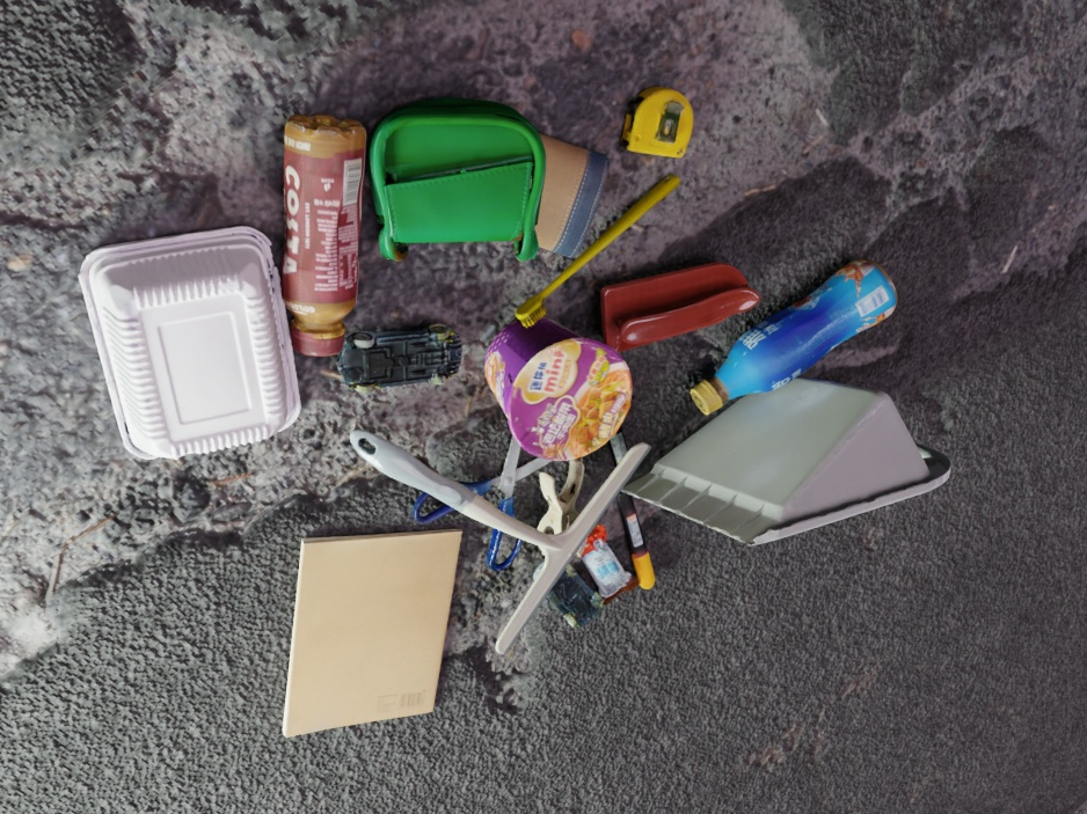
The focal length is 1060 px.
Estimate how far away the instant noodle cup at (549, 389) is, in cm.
90.8
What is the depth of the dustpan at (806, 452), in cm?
101.3
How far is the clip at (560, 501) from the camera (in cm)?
101.2
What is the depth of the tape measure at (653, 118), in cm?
88.9
